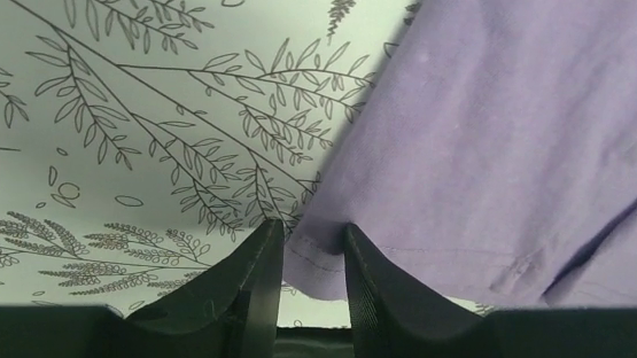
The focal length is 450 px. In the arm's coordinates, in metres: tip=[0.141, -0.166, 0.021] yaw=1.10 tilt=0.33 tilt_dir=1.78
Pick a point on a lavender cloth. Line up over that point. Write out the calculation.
Lavender cloth: at (527, 110)
Going straight down, the gripper lands at: (304, 217)
Error right in the picture ≈ 0.076 m
Error up in the picture ≈ 0.032 m
Picture right, in the arm's axes = (cos(yaw), sin(yaw)) = (cos(1.10), sin(1.10)) = (0.454, 0.891)
Picture up, in the arm's axes = (-sin(yaw), cos(yaw)) = (-0.891, 0.454)
Move = error right · picture right + error up · picture up = 0.076 · (0.454, 0.891) + 0.032 · (-0.891, 0.454) = (0.006, 0.082) m
New position = tip + move = (0.141, -0.166) + (0.006, 0.082) = (0.147, -0.084) m
Length of the move = √(0.006² + 0.082²) = 0.082 m
Lined up to begin with (within 0.02 m)? 0.082 ≥ 0.02, so no
